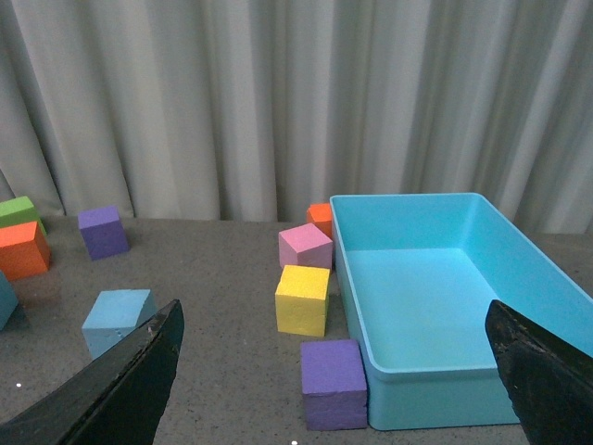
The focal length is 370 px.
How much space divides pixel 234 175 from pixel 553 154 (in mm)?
580

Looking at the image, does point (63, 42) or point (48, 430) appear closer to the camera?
point (48, 430)

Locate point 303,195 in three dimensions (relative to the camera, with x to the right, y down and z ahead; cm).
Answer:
(1.2, -6.2, 72.2)

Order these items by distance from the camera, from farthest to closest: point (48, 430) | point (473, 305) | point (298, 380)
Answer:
1. point (473, 305)
2. point (298, 380)
3. point (48, 430)

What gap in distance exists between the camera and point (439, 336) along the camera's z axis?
17.95 inches

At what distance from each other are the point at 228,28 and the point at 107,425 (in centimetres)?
58.7

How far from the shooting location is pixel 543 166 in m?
0.67

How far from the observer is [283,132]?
66.1 centimetres

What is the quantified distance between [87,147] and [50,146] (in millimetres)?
90

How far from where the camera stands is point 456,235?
614mm

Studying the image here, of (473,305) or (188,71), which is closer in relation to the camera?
(473,305)

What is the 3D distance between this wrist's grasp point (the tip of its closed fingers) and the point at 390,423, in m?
0.30

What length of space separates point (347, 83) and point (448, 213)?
10.79 inches

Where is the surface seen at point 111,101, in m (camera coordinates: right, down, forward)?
(-0.322, -0.218, 0.636)

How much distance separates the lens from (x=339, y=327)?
47.1 cm

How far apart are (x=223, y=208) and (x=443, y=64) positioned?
47.0 cm

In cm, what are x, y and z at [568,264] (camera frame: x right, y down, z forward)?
(43.6, 6.1, 58.8)

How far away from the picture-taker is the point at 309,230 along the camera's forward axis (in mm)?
560

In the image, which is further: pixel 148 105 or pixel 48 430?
pixel 148 105

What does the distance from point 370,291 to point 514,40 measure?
1.491ft

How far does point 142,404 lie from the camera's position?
78 mm

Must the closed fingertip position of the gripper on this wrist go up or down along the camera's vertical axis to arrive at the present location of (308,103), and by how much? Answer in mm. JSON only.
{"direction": "up", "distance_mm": 233}

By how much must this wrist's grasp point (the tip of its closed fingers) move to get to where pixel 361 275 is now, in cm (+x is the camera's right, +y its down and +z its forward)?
(9.0, 5.2, 46.1)

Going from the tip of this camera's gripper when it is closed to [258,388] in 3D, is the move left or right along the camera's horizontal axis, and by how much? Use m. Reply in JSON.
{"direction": "left", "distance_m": 0.050}

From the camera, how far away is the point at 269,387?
0.40m

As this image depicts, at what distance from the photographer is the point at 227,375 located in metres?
0.41

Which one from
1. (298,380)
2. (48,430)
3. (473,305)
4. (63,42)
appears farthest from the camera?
(63,42)
